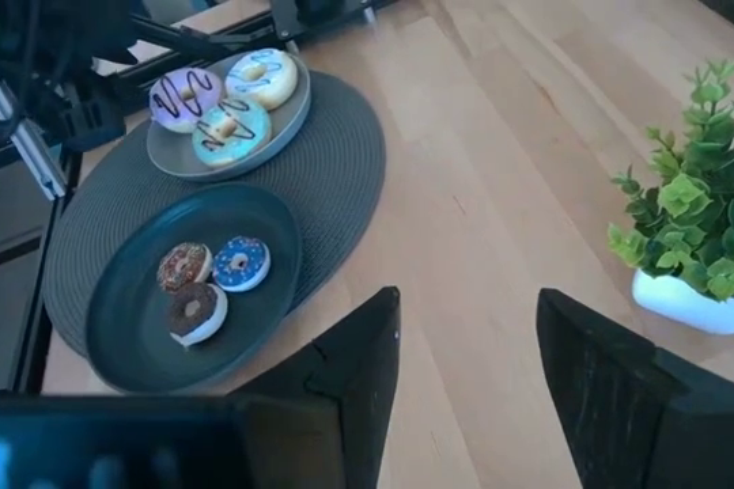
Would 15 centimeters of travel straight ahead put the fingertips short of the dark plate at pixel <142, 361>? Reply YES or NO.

YES

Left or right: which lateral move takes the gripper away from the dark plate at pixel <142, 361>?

right

